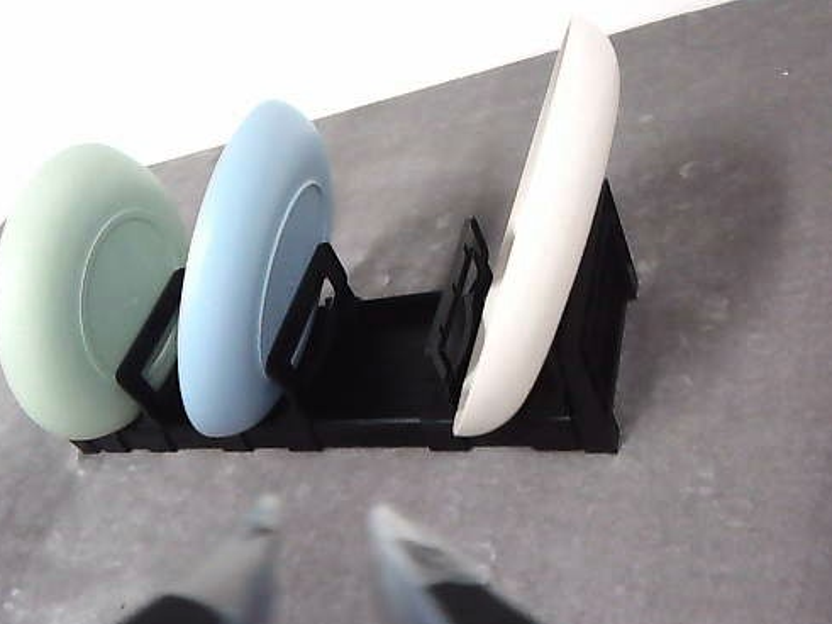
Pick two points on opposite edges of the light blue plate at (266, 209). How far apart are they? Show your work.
Real span: about 18.2 cm
Edge pixels: (200, 431), (298, 112)
Span in the image = sqrt((298 - 200)^2 + (431 - 112)^2) = 334 px
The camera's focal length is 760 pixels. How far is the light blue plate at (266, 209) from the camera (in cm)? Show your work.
Depth = focal length * real span / span in the image = 760 * 18.2 / 334 = 41.4 cm
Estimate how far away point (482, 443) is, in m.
0.42
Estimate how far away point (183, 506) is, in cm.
50.9
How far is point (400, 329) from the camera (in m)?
0.51
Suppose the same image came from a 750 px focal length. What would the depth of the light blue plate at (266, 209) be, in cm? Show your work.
Depth = focal length * real span / span in the image = 750 * 18.2 / 334 = 40.9 cm
